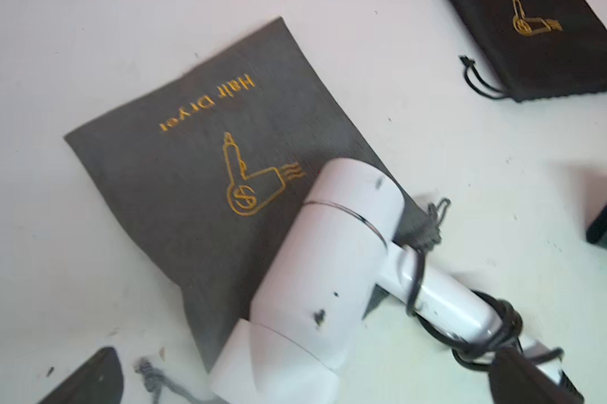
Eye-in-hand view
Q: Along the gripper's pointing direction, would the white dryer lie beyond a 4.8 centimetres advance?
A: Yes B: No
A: A
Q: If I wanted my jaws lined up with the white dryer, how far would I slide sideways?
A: 1.2 centimetres to the right
